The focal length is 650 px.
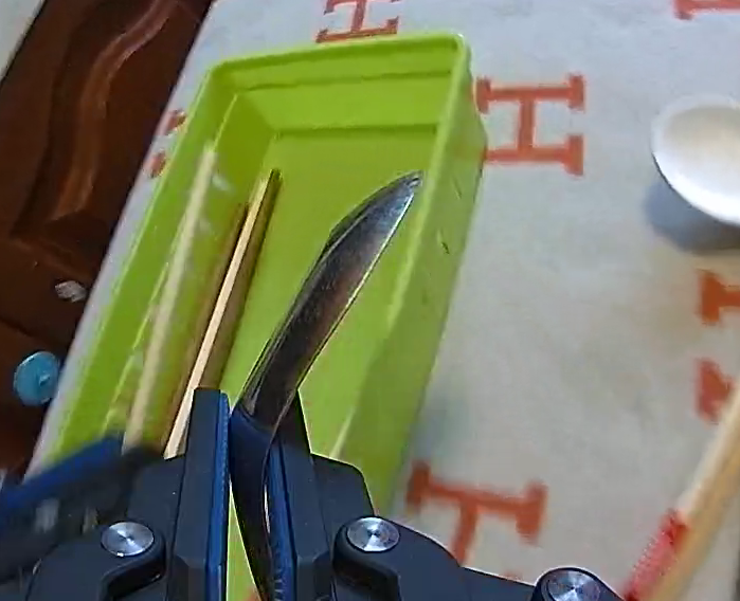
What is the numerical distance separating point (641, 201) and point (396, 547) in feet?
0.55

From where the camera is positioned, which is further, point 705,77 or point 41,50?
point 41,50

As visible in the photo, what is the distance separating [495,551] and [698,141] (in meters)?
0.14

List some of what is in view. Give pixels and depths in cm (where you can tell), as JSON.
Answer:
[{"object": "steel spoon", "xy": [344, 266]}, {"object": "white ceramic spoon", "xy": [725, 160], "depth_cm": 18.3}]

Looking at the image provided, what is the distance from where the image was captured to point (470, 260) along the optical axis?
0.749 ft

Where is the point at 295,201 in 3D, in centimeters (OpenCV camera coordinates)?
(-3.1, -4.2, 27.0)

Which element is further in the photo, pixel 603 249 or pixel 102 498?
pixel 603 249

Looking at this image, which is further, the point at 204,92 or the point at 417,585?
the point at 204,92

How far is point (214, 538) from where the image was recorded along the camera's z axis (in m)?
0.08

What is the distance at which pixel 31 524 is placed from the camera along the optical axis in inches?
6.18

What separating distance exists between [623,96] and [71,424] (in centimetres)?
23.8

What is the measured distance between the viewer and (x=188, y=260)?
25.8cm

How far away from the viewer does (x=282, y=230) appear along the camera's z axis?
26.8 cm

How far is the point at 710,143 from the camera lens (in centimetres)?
18.6

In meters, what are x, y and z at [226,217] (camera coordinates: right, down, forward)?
(-0.061, -0.036, 0.272)

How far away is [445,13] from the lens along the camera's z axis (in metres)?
0.28

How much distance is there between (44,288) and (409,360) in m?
0.32

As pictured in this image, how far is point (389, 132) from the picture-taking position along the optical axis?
0.852 ft
